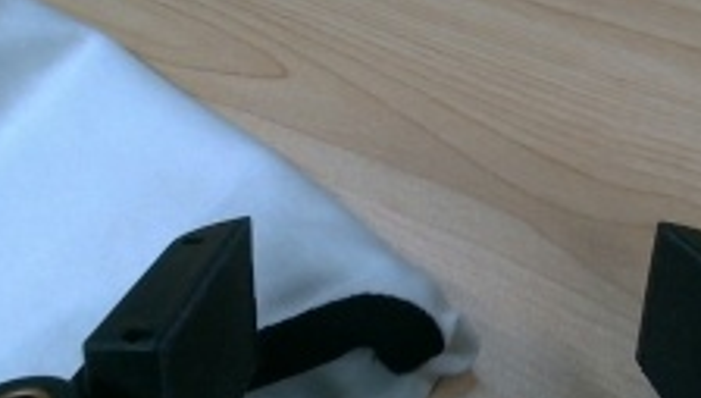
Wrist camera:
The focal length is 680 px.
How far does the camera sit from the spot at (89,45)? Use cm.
~16.3 cm

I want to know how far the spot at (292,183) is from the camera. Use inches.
~5.0 in

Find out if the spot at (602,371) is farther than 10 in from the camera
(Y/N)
N

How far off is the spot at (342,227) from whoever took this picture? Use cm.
~11.7 cm

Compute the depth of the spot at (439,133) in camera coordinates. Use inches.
~5.8 in

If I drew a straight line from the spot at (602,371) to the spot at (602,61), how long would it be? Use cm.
~7.5 cm

